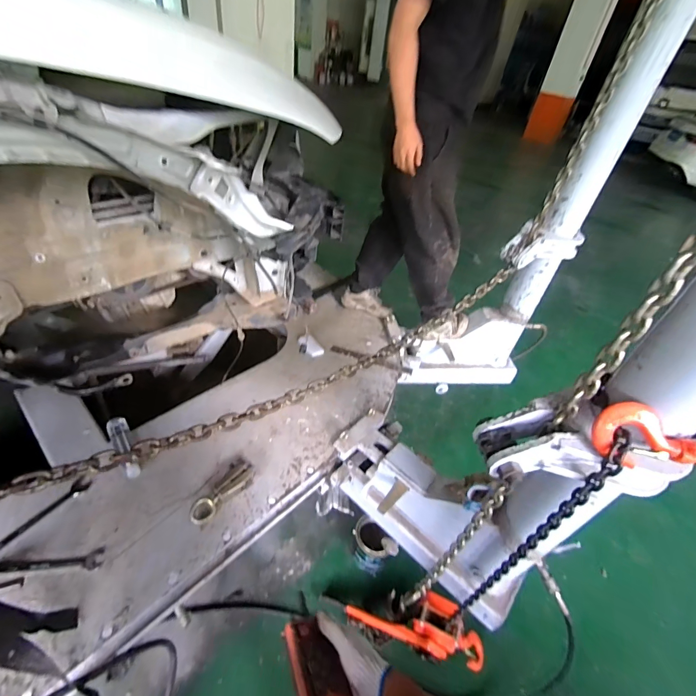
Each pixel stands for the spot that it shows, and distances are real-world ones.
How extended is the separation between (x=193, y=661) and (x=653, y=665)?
5.522 ft

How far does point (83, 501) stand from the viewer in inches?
40.24

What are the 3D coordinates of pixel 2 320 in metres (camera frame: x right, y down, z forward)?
(-0.682, -0.054, 0.735)

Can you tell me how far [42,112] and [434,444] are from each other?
205.6cm

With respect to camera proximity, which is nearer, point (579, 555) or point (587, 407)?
point (587, 407)

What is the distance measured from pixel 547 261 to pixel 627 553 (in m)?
1.33

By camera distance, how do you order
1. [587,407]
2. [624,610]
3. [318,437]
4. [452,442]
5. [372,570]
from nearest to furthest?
[587,407]
[318,437]
[372,570]
[624,610]
[452,442]

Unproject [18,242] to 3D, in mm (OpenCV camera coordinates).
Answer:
(-592, -190, 670)

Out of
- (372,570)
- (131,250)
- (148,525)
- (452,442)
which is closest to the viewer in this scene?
(131,250)

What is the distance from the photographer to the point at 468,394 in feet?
6.95

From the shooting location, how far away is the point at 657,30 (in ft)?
3.39

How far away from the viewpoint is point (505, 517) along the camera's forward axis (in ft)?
3.08

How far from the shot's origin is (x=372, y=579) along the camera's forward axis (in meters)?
1.41

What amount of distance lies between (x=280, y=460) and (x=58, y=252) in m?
0.79

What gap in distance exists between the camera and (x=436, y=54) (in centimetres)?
105.1

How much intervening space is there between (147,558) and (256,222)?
878 millimetres

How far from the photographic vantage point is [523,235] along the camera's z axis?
4.429 ft

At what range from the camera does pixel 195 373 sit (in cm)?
185.0

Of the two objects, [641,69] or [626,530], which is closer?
[641,69]

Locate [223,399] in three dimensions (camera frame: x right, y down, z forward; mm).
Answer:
(-453, 188, 1352)

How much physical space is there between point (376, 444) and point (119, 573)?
30.50 inches

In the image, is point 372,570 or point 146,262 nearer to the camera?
point 146,262

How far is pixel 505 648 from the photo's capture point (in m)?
1.22
